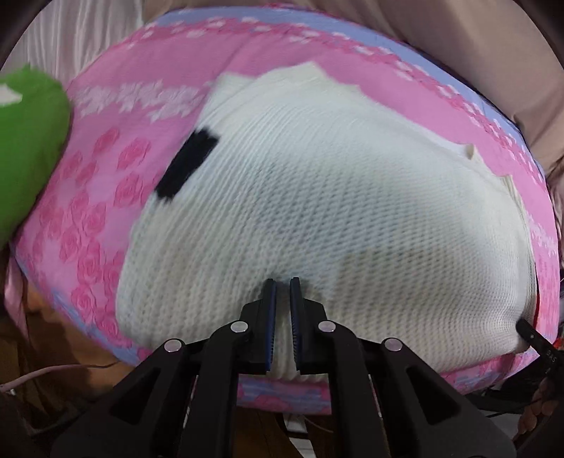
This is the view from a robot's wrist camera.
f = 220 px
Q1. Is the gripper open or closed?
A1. Nearly closed

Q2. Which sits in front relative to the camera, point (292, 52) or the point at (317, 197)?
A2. The point at (317, 197) is closest.

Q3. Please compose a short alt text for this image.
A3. A robotic gripper is positioned over a pale piece of fabric on a pink floral cover.

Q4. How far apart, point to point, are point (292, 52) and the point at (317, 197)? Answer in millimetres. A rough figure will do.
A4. Close to 268 millimeters.

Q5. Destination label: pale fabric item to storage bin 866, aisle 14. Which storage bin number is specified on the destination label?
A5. Bin 866

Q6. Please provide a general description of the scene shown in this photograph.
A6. A pale, whitish piece of fabric lies spread over a pink floral cover with a blue band near its far edge. Two dark gripper fingers extend into view from the bottom, and a green object is partly visible at the left. The image has a wide-angle, curved appearance.

